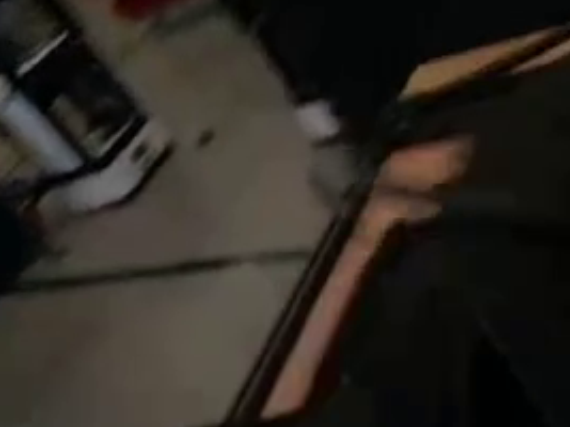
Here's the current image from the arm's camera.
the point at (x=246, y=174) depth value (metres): 3.28
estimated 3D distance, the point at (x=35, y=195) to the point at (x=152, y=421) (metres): 2.09
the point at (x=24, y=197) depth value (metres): 3.99
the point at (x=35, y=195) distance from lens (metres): 4.01
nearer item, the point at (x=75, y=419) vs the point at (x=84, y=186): point at (x=75, y=419)
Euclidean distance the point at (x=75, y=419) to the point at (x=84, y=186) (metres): 1.57
